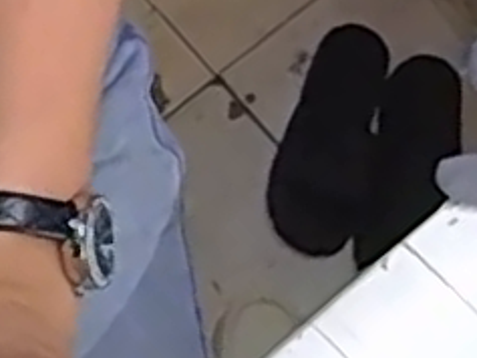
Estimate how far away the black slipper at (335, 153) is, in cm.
122.7
